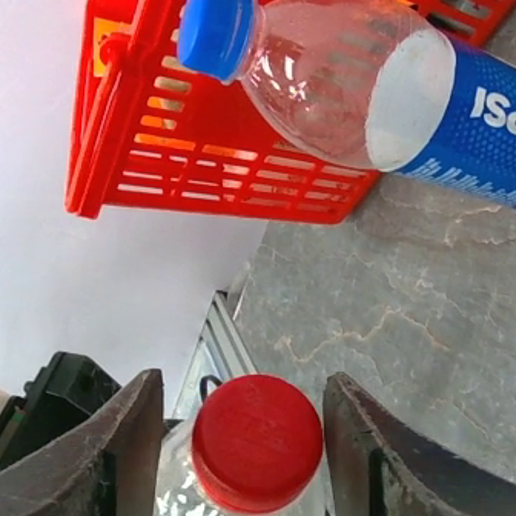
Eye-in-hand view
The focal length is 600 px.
The blue-labelled bottle @ x=353, y=79 has a depth from the camera of 21.1 cm.
The true width of the red cap @ x=258, y=429 is 2.8 cm.
The distance separating the red cap @ x=258, y=429 and the blue-labelled bottle @ x=353, y=79 is roughly 13.8 cm.
Of the pair the blue cap @ x=217, y=19 and the red cap @ x=258, y=429, the one farther out is the blue cap.
